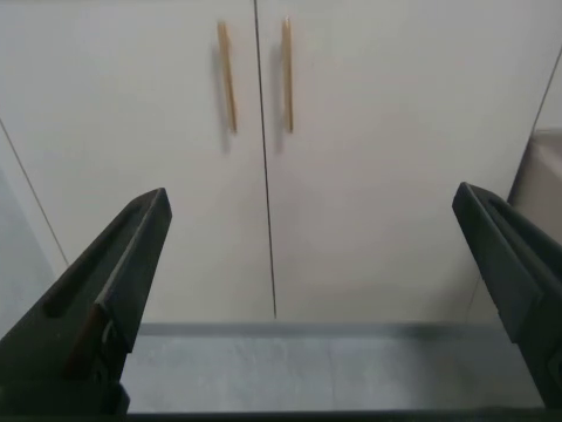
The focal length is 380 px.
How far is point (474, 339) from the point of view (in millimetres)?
876

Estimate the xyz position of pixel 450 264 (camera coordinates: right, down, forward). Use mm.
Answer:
(315, 100, 706)

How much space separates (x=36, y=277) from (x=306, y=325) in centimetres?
55.3

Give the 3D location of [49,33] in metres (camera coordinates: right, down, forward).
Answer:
(-0.302, -0.232, 0.501)

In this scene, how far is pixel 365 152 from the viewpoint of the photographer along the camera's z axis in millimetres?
584

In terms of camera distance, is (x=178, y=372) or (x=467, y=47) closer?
(x=467, y=47)

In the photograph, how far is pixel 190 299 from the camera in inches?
30.53

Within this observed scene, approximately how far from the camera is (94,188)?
2.076 ft

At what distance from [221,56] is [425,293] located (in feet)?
1.88

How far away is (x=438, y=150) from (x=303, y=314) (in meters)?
0.42

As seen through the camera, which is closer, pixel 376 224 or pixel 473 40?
pixel 473 40

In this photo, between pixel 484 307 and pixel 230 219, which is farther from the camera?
pixel 484 307

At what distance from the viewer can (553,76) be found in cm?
51.3

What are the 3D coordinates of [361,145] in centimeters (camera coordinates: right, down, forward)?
(12.1, -9.8, 57.7)

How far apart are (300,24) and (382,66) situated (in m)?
0.12

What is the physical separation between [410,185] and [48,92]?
21.96 inches

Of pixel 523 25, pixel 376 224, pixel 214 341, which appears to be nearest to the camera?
pixel 523 25

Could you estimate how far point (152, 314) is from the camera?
80.4 cm

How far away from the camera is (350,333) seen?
0.90 metres

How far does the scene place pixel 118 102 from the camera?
55.0 cm

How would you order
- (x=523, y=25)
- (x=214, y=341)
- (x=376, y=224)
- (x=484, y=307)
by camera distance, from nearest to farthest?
(x=523, y=25) → (x=376, y=224) → (x=484, y=307) → (x=214, y=341)

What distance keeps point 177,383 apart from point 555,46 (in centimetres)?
88.6

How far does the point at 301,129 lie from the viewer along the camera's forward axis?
0.57 metres
